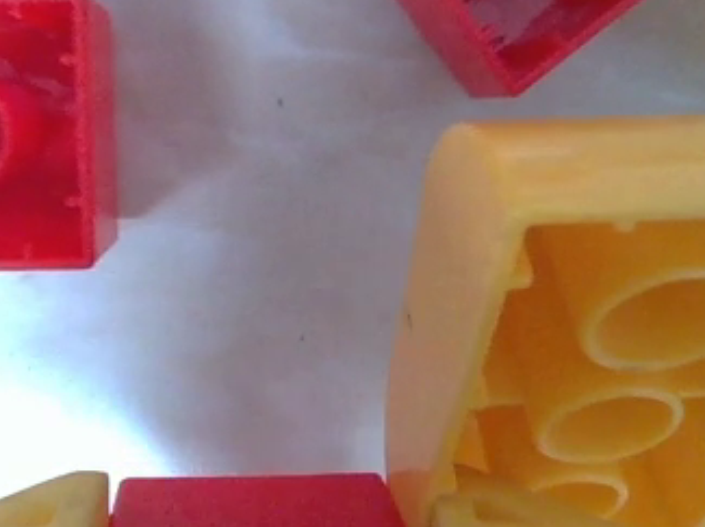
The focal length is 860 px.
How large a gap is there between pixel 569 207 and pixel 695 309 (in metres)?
0.022

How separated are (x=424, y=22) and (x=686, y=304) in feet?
0.180

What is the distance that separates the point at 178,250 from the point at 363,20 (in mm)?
41

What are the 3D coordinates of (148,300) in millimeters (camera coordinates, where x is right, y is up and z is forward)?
(-29, -5, 120)

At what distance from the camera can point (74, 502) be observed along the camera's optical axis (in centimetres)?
8.1

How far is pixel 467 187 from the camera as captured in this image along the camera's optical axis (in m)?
0.063

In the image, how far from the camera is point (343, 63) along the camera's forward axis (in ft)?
0.387

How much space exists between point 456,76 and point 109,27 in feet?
0.154

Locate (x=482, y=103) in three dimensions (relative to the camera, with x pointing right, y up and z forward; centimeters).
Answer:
(1.8, 2.3, 12.1)

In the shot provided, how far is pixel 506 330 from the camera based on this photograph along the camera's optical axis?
7.9cm

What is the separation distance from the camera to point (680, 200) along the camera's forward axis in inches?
2.32

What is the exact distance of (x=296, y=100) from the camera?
0.118m

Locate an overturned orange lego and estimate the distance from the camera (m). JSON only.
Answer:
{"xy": [643, 315], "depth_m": 0.072}

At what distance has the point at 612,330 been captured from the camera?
0.233 ft

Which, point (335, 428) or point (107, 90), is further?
point (335, 428)

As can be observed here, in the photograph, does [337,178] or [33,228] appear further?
[337,178]

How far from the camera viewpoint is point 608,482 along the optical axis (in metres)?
0.093

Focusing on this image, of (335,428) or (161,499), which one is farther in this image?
(335,428)
